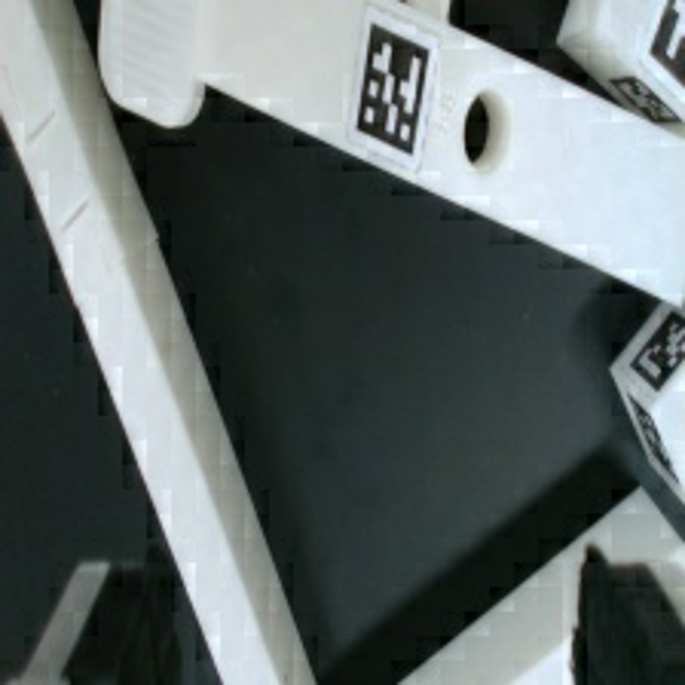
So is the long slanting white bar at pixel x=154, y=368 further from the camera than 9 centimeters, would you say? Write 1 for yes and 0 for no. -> 1
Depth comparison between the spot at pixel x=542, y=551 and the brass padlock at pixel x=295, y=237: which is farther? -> No brass padlock visible.
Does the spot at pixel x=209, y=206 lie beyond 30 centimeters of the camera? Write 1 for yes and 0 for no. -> 0
